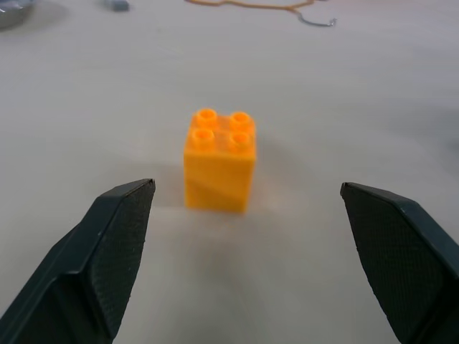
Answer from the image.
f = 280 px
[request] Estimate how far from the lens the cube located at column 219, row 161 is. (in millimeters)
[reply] 133 mm.
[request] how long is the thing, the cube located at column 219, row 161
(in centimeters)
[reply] 5.2 cm.
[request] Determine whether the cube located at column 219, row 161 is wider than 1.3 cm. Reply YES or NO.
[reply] YES.
